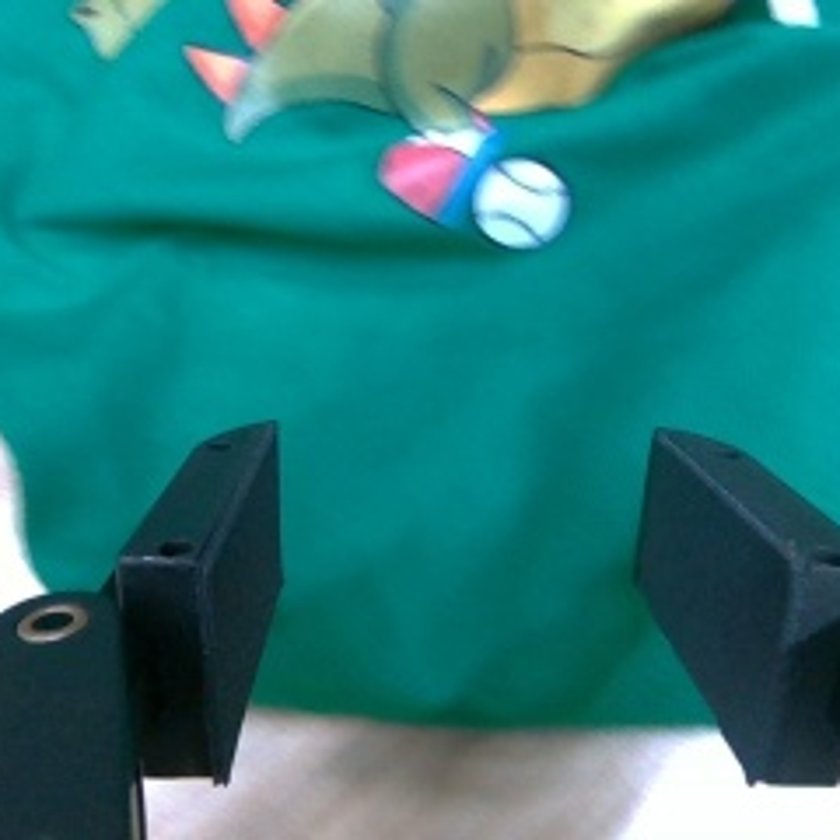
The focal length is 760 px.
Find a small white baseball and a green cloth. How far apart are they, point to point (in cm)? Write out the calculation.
Small white baseball: at (523, 197), depth ≈ 15.4 cm
Green cloth: at (820, 288), depth ≈ 12.8 cm
Gap across the image ≈ 5.1 cm
Depth gap = 15.4 - 12.8 = 2.6 cm
Straight-line distance = sqrt(gap across the image^2 + depth gap^2) = sqrt(5.1^2 + 2.6^2) = 5.7 cm
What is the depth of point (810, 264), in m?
0.134
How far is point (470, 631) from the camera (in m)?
0.125
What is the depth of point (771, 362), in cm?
12.4
